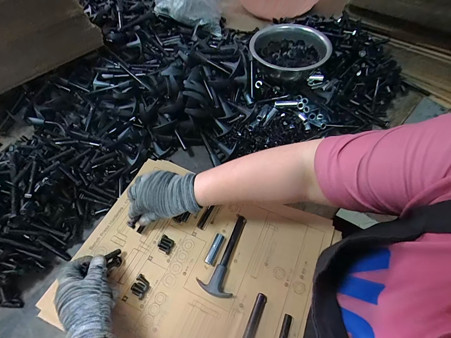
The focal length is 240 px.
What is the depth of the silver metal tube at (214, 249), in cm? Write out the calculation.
Edges: (220, 233), (208, 264)
True size ≈ 5.5 cm
Size in pixels = sqrt((220 - 208)^2 + (264 - 233)^2) = 33 px
Depth = focal length * true size / size in pixels = 240 * 5.5 / 33 = 40.0 cm
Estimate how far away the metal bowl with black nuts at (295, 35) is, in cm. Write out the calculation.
Edges: (248, 47), (332, 47)
True size ≈ 19.1 cm
Size in pixels = 332 - 248 = 84 px
Depth = focal length * true size / size in pixels = 240 * 19.1 / 84 = 54.6 cm
